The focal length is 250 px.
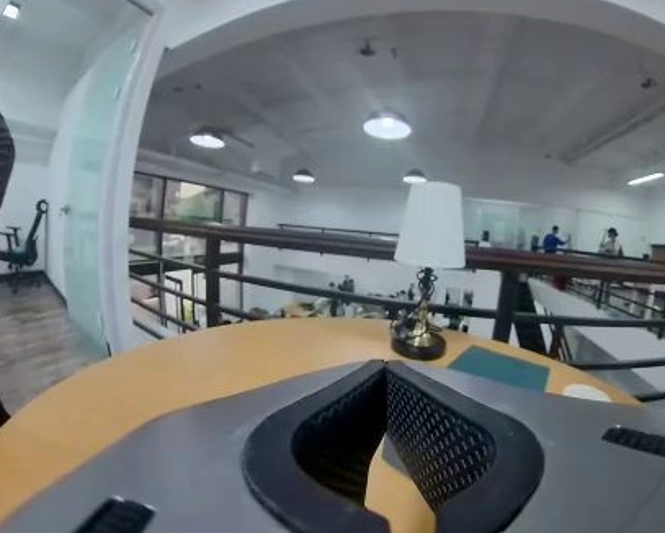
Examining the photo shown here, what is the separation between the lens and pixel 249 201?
6.715 meters

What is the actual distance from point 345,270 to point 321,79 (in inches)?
169.15

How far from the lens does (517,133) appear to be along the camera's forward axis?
370.6cm

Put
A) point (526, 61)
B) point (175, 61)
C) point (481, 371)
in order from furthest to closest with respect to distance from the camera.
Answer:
point (526, 61) → point (175, 61) → point (481, 371)

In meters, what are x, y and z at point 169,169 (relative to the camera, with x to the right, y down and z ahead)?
(-3.226, -1.784, 4.293)

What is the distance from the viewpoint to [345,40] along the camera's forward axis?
90.78 inches

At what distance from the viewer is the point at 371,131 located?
7.887 ft

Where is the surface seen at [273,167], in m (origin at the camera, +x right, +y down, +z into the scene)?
(-1.204, -1.924, 4.690)

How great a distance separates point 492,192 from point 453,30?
389.1 centimetres

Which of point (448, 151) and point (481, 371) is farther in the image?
point (448, 151)

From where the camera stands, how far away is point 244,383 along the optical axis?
409 millimetres

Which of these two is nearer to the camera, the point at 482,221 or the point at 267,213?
the point at 482,221

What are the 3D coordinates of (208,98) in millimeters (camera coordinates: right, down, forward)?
(-2313, -2869, 3708)

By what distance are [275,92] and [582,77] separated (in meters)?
4.750

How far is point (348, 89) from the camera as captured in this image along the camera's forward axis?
3341 mm

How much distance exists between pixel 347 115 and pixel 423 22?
239.3cm

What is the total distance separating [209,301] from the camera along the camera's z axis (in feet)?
4.119

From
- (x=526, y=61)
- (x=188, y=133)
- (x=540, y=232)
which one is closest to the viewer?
(x=526, y=61)

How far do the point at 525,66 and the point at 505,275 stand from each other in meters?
3.531

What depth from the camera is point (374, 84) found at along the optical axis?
10.337 feet

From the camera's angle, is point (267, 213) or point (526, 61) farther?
point (267, 213)

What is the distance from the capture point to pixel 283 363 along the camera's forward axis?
18.98 inches

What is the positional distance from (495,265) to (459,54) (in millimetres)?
3255
